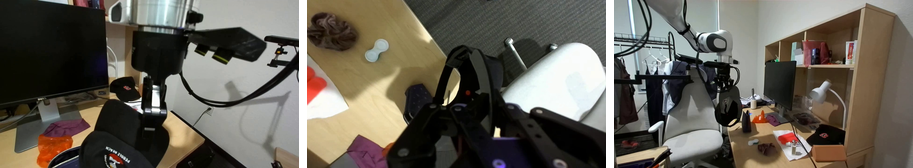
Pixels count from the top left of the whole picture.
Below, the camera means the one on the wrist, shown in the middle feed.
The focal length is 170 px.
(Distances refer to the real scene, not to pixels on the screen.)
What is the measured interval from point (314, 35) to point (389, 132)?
31.5 cm

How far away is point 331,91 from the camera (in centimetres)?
45.3

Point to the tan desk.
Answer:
(367, 81)

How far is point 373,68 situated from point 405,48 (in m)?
0.099

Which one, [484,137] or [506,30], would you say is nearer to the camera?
[484,137]

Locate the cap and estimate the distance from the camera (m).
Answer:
(481, 67), 0.180 m

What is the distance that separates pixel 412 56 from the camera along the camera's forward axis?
446mm

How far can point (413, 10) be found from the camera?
111.0cm

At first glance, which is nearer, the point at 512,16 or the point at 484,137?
the point at 484,137

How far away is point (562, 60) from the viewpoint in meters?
0.812

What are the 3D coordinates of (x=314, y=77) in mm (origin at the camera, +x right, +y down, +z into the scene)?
(-360, -18, 432)

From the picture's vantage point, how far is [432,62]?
457 millimetres

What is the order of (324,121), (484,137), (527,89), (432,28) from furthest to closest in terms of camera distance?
(432,28), (527,89), (324,121), (484,137)

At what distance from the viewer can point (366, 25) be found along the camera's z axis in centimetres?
40.9

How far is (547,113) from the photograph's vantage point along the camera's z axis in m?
0.120

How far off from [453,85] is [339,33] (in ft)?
0.977

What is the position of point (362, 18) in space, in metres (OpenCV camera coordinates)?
(-0.222, -0.155, 0.403)

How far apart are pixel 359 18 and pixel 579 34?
1.438m

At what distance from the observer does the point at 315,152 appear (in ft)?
1.727
